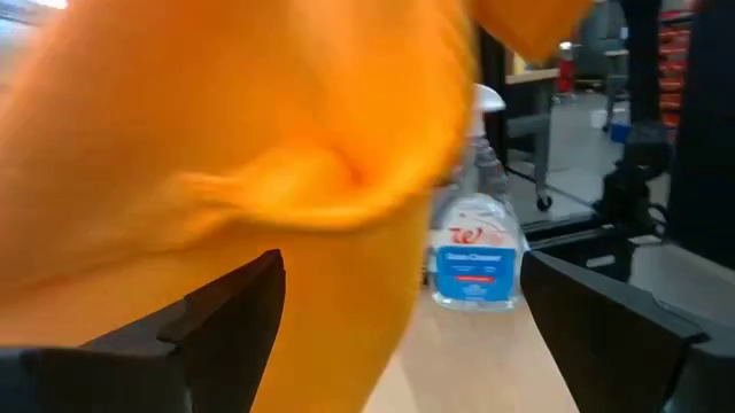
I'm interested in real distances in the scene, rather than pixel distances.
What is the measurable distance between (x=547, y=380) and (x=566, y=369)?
0.331m

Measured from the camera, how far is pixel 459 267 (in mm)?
475

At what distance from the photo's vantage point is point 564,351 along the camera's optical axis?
0.286 ft

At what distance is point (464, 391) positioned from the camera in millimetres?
365

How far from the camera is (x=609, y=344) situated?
73 mm

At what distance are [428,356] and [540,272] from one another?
13.98 inches

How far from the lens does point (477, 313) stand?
0.479 m

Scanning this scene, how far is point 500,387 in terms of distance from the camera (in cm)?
36.3

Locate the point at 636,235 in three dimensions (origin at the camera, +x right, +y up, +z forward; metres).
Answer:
(0.439, -0.041, 0.607)

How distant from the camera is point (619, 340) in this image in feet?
0.229

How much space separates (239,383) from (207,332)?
0.020m

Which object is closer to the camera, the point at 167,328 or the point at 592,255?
the point at 167,328

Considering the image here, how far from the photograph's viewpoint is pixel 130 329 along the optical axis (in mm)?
63

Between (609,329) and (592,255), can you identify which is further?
(592,255)

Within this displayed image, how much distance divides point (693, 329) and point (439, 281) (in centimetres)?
43.8

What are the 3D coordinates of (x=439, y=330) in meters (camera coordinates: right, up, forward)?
(0.085, -0.148, 0.457)

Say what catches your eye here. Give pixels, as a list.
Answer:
- towel [287,149]

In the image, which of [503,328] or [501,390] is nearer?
[501,390]
